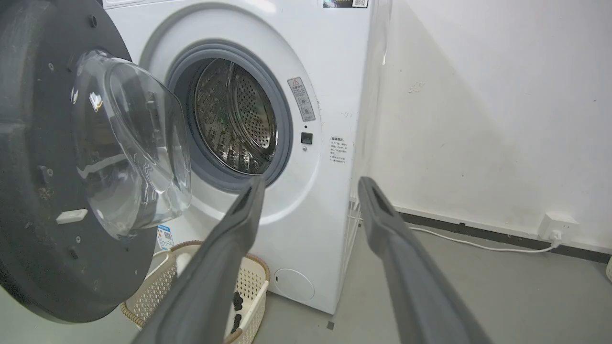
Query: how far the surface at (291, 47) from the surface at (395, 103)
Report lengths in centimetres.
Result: roughly 57.8 cm
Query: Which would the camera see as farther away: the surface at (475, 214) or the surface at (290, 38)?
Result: the surface at (475, 214)
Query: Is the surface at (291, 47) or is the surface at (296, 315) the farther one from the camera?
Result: the surface at (296, 315)
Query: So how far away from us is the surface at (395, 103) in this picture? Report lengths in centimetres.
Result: roughly 84.5 cm
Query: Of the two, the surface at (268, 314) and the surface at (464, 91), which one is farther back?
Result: the surface at (464, 91)
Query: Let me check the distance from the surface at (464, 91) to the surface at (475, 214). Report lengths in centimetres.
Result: roughly 46.2 cm
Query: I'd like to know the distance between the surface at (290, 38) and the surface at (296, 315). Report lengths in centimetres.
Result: roughly 65.2 cm
